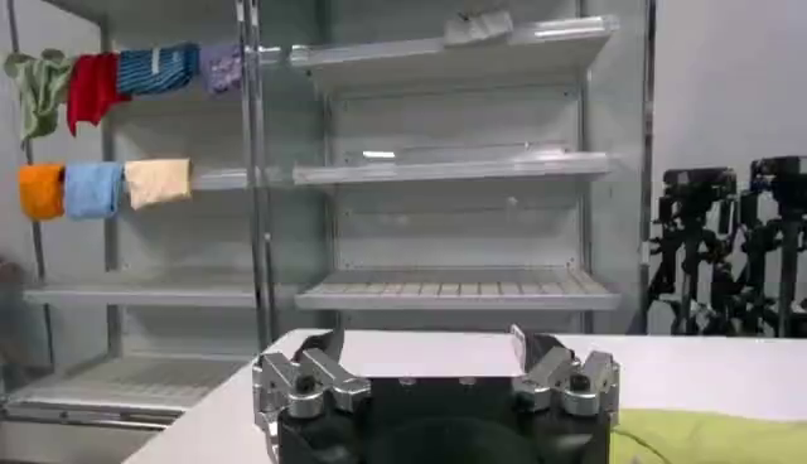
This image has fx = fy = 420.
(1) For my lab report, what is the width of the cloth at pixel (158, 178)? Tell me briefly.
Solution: Approximately 0.13 meters.
